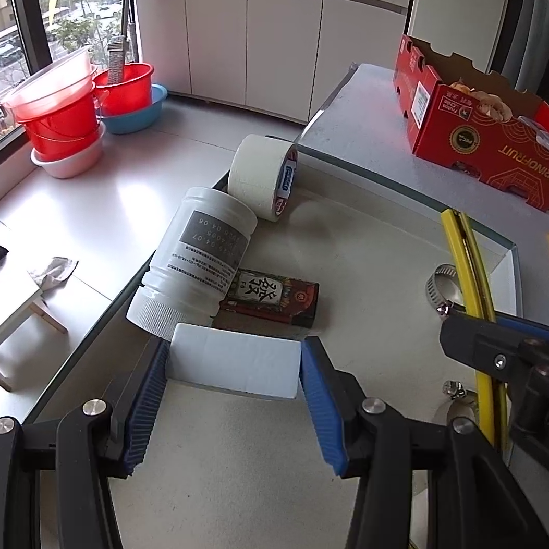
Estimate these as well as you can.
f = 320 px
Would you say the grey printed label is narrower than 0.05 m? True or false?
True
On the screen, which way vertically is the grey printed label from the flat white rectangular block @ (236, 366)? Up or down?
Up
Does the white Chinese character lie closer to the camera than the flat white rectangular block @ (236, 366), or farther from it?
Farther
In the wrist camera's frame, what's the left/right, up/down and forward/back translation from the white Chinese character @ (272, 295) to the grey printed label @ (196, 261)?
Left: 0.036 m, up: 0.017 m and back: 0.031 m
